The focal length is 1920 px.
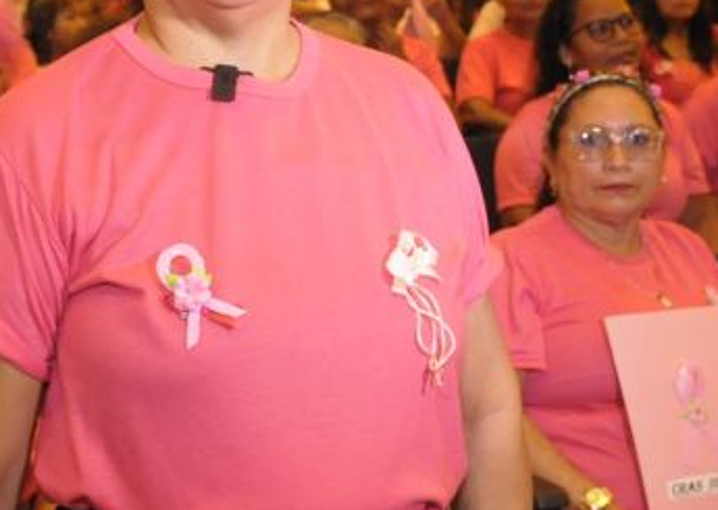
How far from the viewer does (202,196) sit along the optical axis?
1.60 m

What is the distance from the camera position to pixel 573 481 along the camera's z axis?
10.6 ft

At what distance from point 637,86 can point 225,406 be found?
2192 mm

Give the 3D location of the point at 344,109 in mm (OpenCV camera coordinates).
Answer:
(-13, -129, 1696)

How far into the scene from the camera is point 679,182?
15.7ft

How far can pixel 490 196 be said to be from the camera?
5.28 meters

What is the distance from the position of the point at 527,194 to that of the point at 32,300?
3.19m

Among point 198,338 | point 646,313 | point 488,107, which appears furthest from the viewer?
point 488,107

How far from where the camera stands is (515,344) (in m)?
3.37

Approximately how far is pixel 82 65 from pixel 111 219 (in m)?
0.17

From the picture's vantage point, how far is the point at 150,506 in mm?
1602

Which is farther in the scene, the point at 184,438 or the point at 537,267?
the point at 537,267

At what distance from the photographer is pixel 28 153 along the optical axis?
5.28 feet

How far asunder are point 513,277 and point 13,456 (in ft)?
6.12

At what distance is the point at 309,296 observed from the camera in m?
1.59

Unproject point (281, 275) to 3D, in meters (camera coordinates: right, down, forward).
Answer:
(-0.06, 0.02, 1.59)

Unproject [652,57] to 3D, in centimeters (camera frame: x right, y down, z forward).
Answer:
(100, -67, 654)

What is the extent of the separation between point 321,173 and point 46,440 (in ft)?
1.10

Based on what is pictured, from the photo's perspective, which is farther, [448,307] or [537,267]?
[537,267]

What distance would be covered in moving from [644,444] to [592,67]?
2.07 m

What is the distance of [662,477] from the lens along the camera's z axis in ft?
10.7

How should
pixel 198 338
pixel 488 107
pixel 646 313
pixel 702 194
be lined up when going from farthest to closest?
pixel 488 107 → pixel 702 194 → pixel 646 313 → pixel 198 338

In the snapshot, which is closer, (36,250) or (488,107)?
(36,250)
